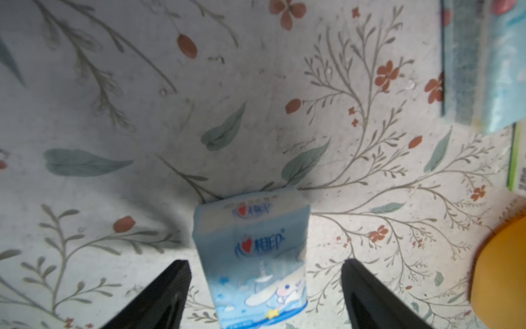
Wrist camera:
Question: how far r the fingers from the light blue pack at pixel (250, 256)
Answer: 0.9 inches

